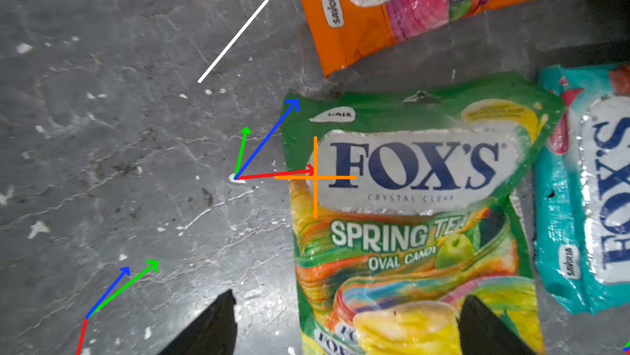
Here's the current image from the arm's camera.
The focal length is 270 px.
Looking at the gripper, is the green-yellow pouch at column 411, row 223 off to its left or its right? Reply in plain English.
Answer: The green-yellow pouch at column 411, row 223 lies to the gripper's right.
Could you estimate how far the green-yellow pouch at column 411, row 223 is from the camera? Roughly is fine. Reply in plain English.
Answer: In this image, the depth of the green-yellow pouch at column 411, row 223 is roughly 117 millimetres.
